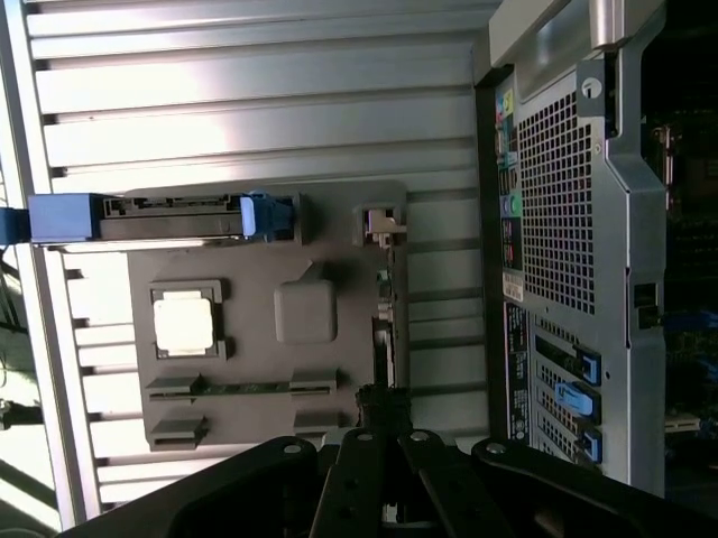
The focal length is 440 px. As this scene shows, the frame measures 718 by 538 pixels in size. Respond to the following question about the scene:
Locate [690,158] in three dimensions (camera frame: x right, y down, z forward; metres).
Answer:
(0.249, -0.087, 0.326)

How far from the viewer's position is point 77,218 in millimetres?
188

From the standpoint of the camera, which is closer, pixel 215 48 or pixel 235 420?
pixel 215 48

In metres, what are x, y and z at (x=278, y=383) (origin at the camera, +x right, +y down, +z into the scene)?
(-0.063, 0.087, 0.350)

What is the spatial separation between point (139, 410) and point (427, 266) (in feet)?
0.874

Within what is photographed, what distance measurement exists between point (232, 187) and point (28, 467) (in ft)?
4.681

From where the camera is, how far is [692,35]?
31.3 centimetres

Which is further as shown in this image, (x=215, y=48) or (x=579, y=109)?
(x=215, y=48)

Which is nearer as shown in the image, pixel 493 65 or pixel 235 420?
pixel 493 65

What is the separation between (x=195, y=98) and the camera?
336mm

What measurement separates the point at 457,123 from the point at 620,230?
18.4 centimetres

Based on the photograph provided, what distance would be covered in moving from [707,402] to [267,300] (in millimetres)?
361

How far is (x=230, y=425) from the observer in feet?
1.178

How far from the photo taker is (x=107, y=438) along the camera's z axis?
0.367 meters

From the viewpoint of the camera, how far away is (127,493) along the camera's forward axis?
37.4 cm

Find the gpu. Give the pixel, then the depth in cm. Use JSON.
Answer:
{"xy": [385, 318], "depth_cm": 28.3}

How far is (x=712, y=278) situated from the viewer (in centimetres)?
33.7

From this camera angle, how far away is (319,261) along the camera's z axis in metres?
0.347
